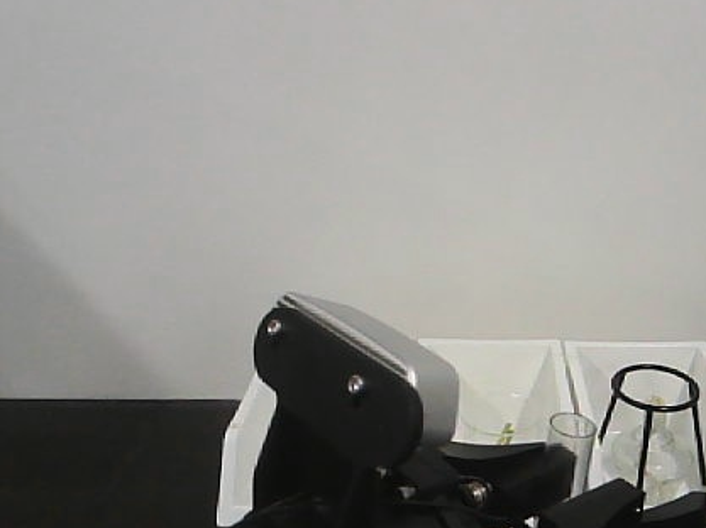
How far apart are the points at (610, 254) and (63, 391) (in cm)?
66.8
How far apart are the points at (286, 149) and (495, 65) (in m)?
0.234
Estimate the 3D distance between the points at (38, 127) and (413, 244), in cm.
41.0
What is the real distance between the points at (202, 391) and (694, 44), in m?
0.673
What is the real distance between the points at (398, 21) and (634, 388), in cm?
45.1
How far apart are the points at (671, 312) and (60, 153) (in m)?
0.687
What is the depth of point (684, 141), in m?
0.870
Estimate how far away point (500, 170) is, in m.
0.882
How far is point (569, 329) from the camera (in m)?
0.960
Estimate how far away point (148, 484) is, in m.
0.857
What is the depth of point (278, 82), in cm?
84.9
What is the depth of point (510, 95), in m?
0.851
